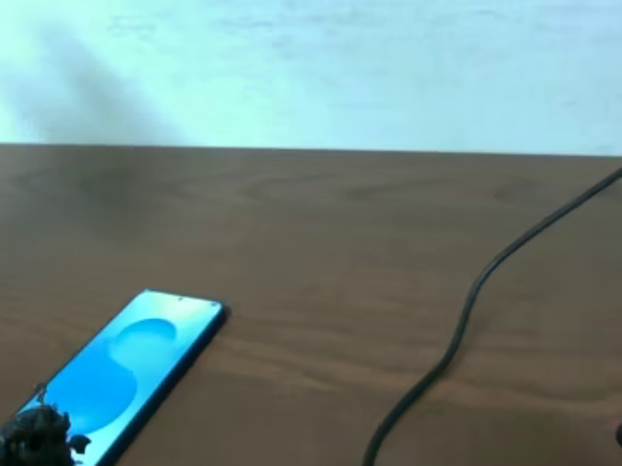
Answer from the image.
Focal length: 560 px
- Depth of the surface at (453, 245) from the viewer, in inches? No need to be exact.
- 17 in
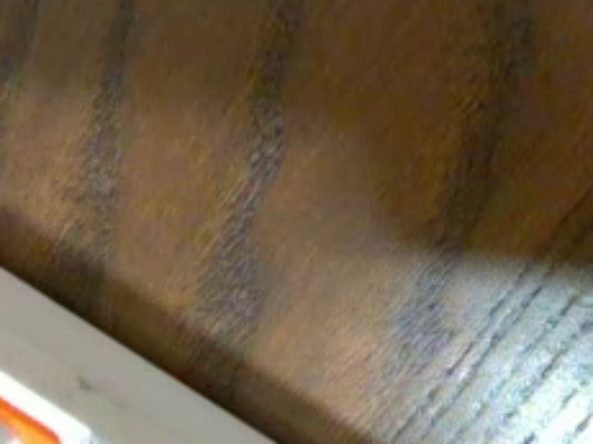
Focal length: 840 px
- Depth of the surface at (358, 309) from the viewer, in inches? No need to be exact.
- 4 in
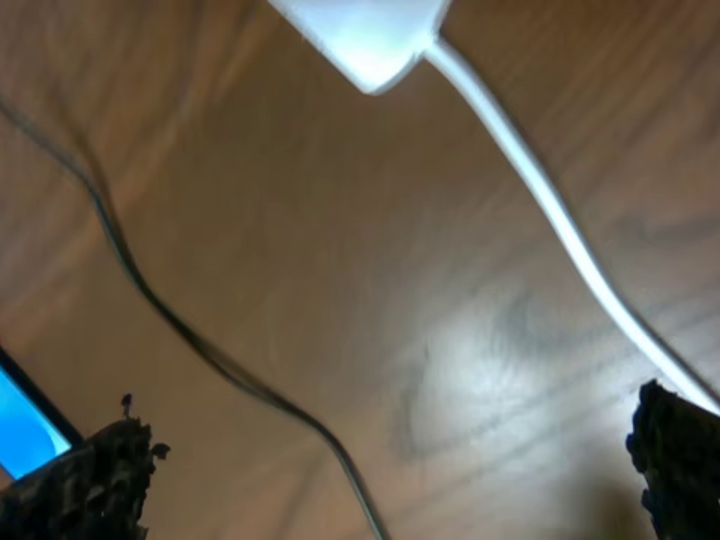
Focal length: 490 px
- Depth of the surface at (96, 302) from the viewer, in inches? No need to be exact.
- 12 in
